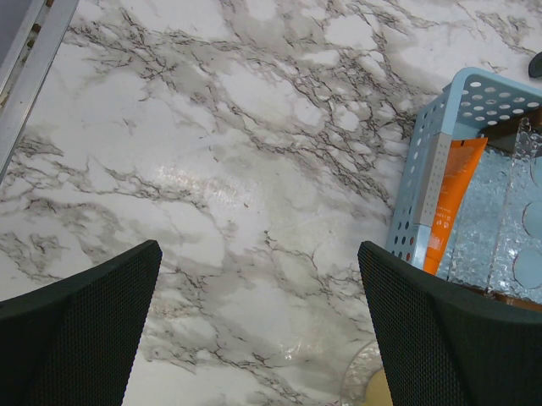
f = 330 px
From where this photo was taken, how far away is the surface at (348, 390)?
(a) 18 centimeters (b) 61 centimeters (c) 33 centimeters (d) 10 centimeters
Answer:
(c) 33 centimeters
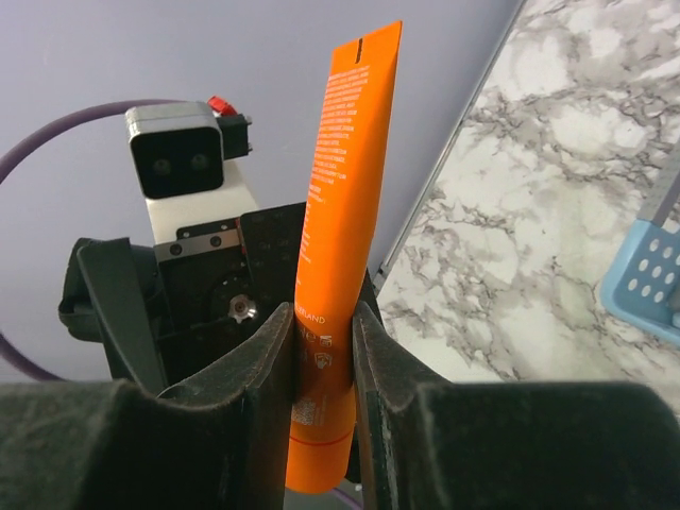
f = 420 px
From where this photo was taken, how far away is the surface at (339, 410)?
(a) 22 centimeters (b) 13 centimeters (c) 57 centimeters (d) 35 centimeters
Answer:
(b) 13 centimeters
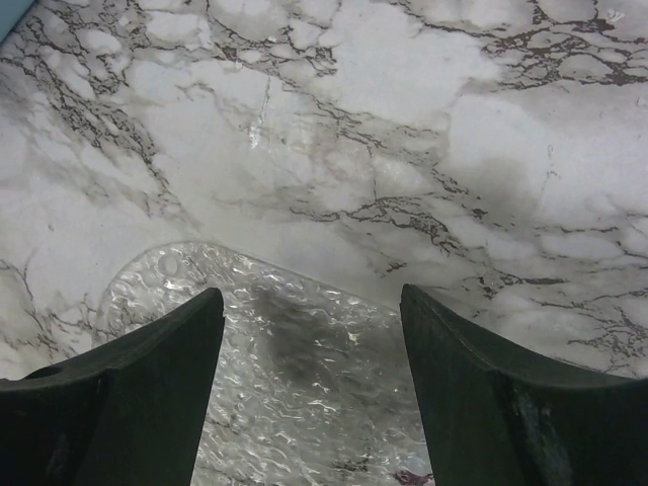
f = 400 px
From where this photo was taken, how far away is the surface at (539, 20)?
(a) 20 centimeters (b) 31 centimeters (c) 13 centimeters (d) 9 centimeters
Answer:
(c) 13 centimeters
